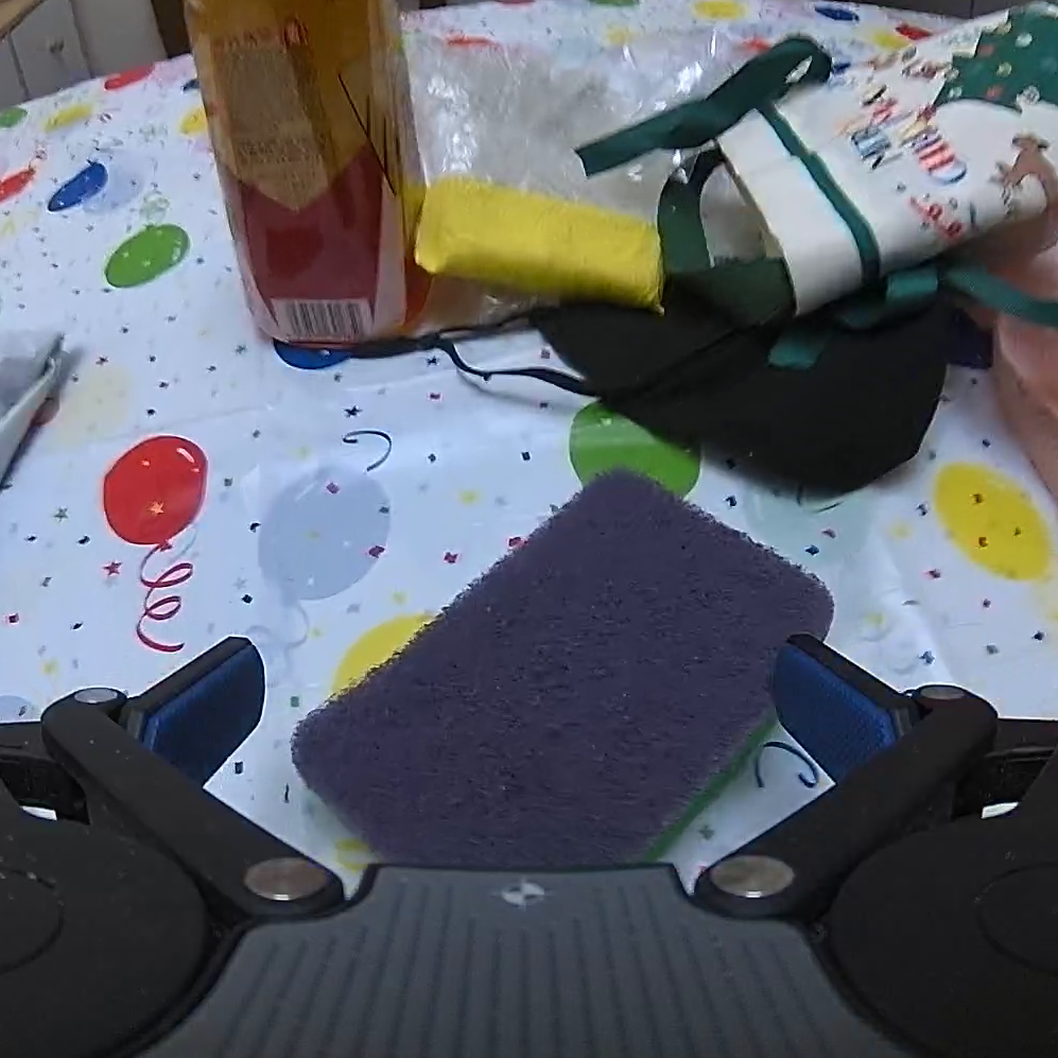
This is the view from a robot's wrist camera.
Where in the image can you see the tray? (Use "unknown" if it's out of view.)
unknown

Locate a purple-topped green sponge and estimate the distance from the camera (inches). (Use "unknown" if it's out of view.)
566,659, 6.4in

